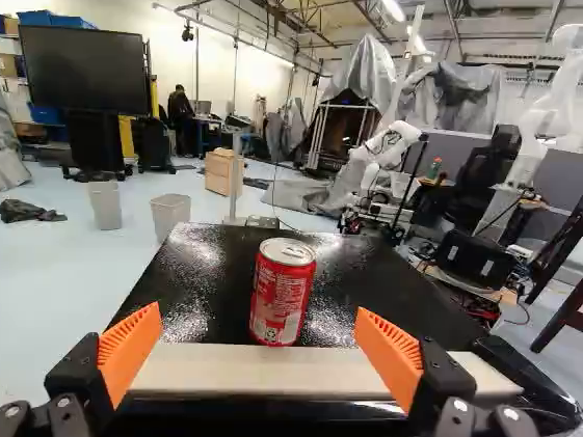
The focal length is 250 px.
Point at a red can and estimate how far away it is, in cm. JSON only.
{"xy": [286, 261], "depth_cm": 21.9}
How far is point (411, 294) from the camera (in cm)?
38.2
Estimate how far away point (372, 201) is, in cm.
224.6
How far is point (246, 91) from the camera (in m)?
7.59
